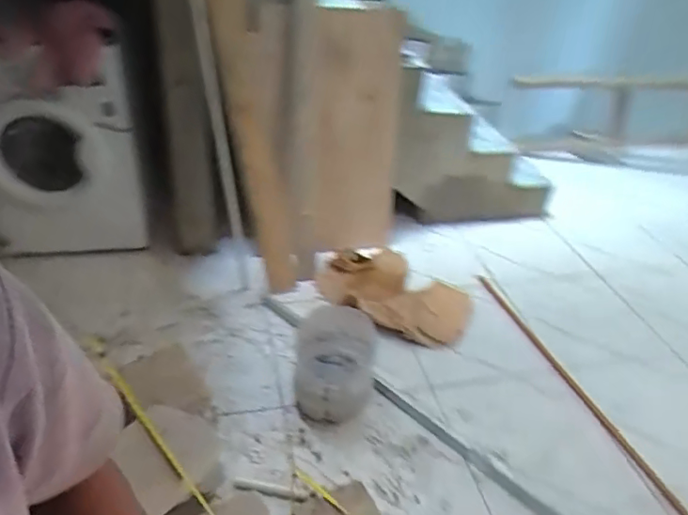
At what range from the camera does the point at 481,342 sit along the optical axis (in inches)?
80.62

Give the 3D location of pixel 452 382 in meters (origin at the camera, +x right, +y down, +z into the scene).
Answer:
(0.376, 0.435, 1.881)

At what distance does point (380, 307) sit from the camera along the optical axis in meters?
2.078

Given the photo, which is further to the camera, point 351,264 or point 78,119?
point 351,264

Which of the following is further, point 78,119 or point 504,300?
point 504,300

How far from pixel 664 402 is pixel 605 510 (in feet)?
1.327

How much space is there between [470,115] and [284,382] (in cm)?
132.4

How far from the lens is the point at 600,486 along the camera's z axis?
1.526m

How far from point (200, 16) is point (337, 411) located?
128.4 cm

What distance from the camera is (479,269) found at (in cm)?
238.2

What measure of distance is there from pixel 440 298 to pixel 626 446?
0.813m

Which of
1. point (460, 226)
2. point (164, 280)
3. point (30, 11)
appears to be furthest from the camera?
point (460, 226)

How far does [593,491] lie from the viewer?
152.2 cm

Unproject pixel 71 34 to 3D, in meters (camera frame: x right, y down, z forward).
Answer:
(-0.767, -0.629, 1.530)

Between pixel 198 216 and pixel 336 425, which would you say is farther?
pixel 198 216

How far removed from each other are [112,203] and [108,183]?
0.252 ft

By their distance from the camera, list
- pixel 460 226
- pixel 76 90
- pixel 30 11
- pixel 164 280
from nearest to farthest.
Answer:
pixel 30 11, pixel 76 90, pixel 164 280, pixel 460 226

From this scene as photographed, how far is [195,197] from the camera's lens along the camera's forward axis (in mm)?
2160

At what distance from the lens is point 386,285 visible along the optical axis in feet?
7.230

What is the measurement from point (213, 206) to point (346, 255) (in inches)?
21.99

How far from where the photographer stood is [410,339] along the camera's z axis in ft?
6.603

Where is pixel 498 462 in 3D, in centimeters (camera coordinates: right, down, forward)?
(46.9, 62.3, 164.6)

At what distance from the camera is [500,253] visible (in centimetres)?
244.2
